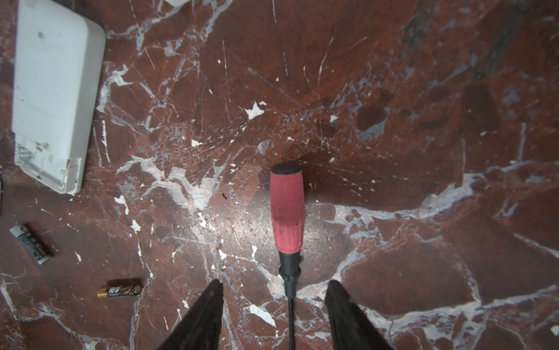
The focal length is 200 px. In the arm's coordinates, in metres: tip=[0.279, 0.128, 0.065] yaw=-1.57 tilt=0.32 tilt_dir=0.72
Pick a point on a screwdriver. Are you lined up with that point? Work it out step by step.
Screwdriver: pixel (286, 176)
Where the gripper would land: (281, 245)
Error right in the picture ~ 0.003 m
Error up in the picture ~ 0.044 m
Picture right, in the arm's axes = (cos(yaw), sin(yaw)) = (cos(-1.57), sin(-1.57)) = (0.001, -1.000)
Picture up, in the arm's axes = (-sin(yaw), cos(yaw)) = (1.000, 0.001)
Move = error right * picture right + error up * picture up = 0.003 * (0.001, -1.000) + 0.044 * (1.000, 0.001) = (0.044, -0.003) m
Target = tip + move = (0.279, 0.128) + (0.044, -0.003) = (0.323, 0.125) m
Length of the move = sqrt(0.044**2 + (-0.003)**2) = 0.044 m
Lined up (within 0.02 m)? 0.044 >= 0.02, so no
